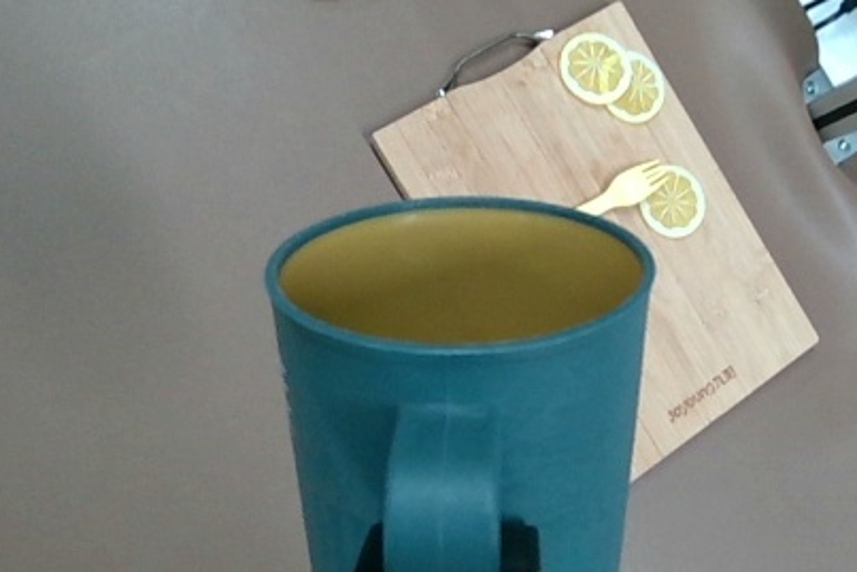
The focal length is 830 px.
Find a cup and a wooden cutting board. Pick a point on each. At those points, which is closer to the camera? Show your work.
Cup: pixel (424, 385), depth ≈ 13.8 cm
Wooden cutting board: pixel (509, 135), depth ≈ 63.8 cm
Comparison: 13.8 < 63.8
Closer to the camera: cup
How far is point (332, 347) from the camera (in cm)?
14.1
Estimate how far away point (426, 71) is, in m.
0.643
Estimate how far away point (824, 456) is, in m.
0.701
